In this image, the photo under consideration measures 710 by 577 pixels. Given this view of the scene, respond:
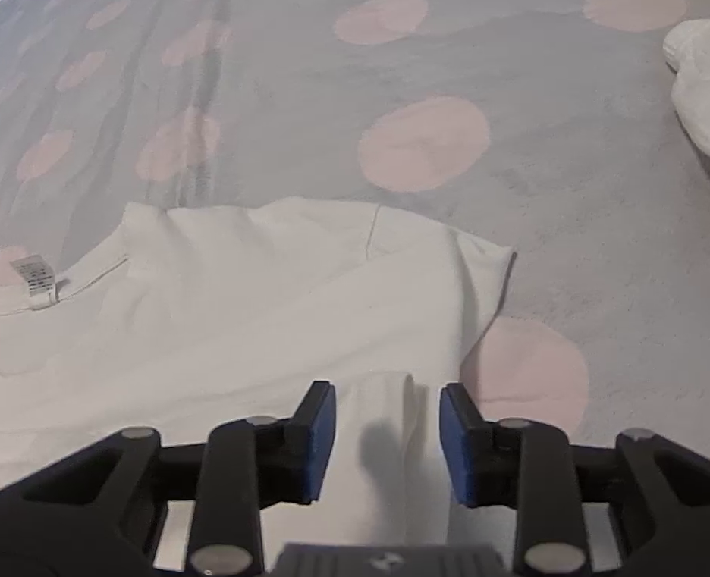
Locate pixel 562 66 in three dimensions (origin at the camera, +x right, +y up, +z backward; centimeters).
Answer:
(11.7, 12.6, -29.1)

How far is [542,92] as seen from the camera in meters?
0.28

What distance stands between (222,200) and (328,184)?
0.07 metres

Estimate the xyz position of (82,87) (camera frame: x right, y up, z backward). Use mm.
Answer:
(-280, 199, -505)

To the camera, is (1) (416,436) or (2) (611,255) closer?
(1) (416,436)

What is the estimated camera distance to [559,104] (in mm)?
275

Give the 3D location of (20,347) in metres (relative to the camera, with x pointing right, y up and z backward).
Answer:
(-0.211, -0.039, -0.314)

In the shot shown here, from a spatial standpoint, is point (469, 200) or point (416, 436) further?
point (469, 200)

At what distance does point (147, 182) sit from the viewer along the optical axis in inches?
14.19

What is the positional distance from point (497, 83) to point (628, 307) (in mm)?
159

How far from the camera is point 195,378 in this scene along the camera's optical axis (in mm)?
256

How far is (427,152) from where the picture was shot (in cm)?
28.8

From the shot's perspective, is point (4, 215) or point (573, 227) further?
point (4, 215)

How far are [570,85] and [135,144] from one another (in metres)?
0.30

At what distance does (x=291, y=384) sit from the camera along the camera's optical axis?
230 millimetres

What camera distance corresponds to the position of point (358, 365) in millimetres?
222

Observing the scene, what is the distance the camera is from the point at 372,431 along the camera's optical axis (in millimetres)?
181

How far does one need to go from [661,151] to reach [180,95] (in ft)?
1.13

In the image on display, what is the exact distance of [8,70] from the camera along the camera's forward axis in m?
0.66

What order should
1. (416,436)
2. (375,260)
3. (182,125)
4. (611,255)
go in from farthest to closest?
(182,125) → (375,260) → (611,255) → (416,436)

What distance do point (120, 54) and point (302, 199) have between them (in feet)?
1.22

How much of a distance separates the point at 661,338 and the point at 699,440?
4.3 centimetres

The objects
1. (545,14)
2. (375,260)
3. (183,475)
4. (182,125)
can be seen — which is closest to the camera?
(183,475)
